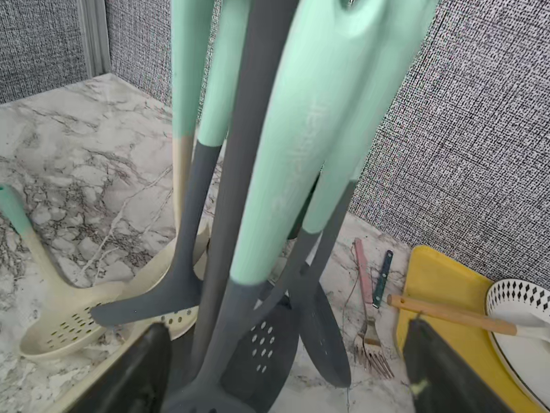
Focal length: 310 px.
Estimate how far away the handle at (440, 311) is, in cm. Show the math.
Real size ≈ 18.4 cm
Endpoints: (387, 298), (517, 330)
Size in pixels = √((517 - 387)² + (330 - 298)²) = 134 px
Distance from the camera = focal length × real size / size in pixels = 310 × 18.4 / 134 = 42.6 cm
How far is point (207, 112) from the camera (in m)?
0.142
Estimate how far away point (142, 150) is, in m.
0.615
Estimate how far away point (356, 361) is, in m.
0.409
